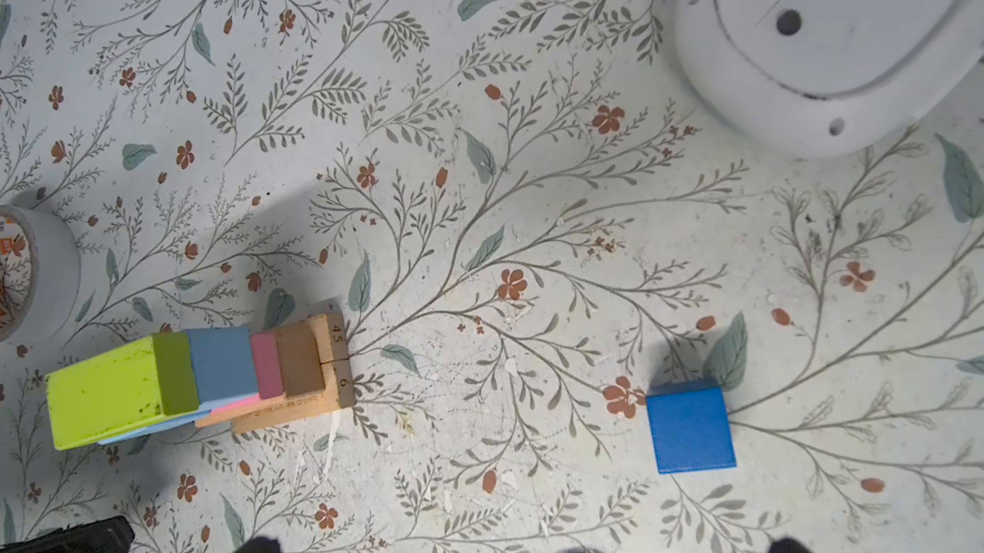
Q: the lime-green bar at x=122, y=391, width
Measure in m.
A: I'd put it at 0.030 metres.
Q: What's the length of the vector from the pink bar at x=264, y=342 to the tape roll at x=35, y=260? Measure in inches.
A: Roughly 9.0 inches.
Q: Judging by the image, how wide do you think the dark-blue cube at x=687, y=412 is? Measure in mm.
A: The dark-blue cube at x=687, y=412: about 30 millimetres.
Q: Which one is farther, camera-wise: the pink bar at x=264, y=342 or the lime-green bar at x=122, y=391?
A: The pink bar, it's more distant.
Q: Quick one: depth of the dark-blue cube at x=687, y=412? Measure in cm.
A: Its depth is about 19.5 centimetres.
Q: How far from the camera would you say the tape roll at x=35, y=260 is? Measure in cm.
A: Somewhere near 32.8 centimetres.
